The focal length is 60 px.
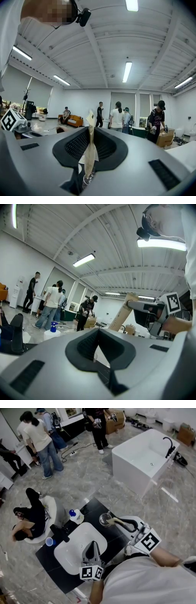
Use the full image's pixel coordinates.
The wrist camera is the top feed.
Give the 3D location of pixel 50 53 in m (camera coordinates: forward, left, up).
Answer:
(1.322, 1.655, 1.613)

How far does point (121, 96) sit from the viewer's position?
348.1 centimetres

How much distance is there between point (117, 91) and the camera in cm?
356.9

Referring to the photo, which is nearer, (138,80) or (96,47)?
(96,47)

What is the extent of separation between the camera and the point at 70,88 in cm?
425.8

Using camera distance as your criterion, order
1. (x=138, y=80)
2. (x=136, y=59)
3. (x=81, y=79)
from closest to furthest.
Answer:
1. (x=136, y=59)
2. (x=138, y=80)
3. (x=81, y=79)

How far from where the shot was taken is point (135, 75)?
7.798ft

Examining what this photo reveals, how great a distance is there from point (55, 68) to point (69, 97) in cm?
258.1

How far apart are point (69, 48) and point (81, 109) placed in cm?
332.0

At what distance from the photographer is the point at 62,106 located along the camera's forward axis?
4067 mm

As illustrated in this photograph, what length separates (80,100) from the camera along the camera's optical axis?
12.751ft

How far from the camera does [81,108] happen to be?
3.728 metres

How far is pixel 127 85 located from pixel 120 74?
114.5cm

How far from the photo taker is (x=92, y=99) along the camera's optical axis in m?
3.741

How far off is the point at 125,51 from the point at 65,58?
2.014m

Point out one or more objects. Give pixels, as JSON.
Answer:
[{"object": "toothbrush", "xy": [89, 149]}]

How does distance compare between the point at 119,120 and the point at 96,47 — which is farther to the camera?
the point at 119,120

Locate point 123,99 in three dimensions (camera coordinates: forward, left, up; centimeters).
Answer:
(341.7, -153.5, -10.3)
